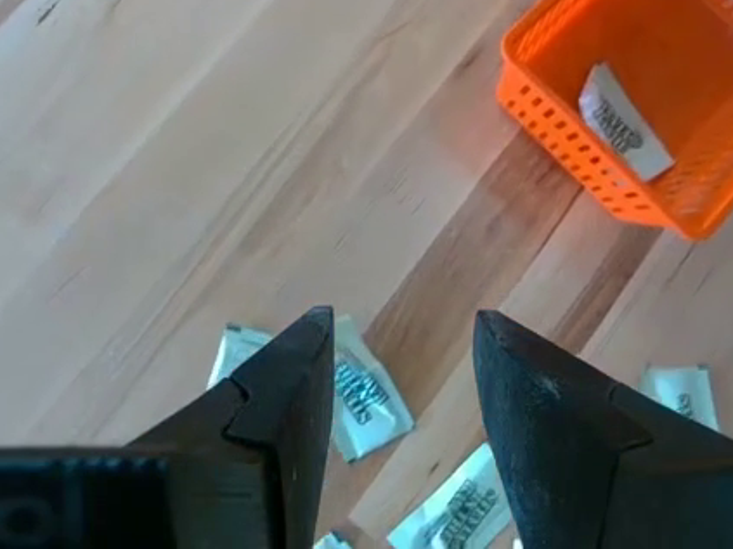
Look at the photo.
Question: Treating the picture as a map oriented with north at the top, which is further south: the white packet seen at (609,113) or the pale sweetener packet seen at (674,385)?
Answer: the pale sweetener packet

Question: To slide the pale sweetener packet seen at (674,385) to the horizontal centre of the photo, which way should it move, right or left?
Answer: left

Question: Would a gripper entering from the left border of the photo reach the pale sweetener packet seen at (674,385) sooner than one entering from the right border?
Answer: no

